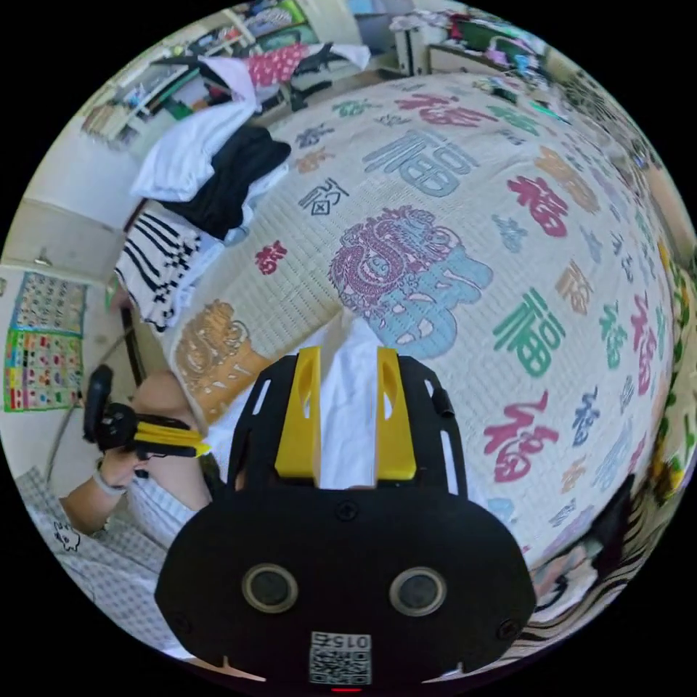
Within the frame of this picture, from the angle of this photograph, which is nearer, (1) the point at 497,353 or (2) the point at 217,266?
(1) the point at 497,353

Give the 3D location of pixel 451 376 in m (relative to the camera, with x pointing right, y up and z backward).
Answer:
(0.114, -0.025, -0.214)

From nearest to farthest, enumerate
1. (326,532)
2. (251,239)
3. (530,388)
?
(326,532) < (530,388) < (251,239)

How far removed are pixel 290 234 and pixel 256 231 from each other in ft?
0.21

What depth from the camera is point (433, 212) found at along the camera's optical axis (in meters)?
0.22

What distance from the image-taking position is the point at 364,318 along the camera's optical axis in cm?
23.4

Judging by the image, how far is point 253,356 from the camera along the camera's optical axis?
0.26 metres

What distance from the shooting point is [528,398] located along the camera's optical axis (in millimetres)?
192

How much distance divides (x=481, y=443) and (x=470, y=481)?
5.7cm

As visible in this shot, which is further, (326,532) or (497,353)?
(497,353)

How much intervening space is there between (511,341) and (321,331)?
0.760ft

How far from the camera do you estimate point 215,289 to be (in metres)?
0.28

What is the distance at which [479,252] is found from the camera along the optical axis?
0.21m

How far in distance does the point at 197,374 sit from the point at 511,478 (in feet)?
1.62

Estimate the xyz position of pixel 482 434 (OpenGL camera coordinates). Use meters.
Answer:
(0.158, -0.096, -0.204)

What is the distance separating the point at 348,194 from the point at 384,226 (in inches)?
3.13

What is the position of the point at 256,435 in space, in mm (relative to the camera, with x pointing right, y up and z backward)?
(-35, -30, -68)

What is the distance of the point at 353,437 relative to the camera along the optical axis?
0.769ft

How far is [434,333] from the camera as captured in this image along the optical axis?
218 mm

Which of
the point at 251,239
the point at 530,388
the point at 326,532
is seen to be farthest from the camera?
the point at 251,239

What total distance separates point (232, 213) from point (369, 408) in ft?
1.15

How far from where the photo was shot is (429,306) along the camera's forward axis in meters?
0.22

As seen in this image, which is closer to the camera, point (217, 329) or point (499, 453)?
point (499, 453)
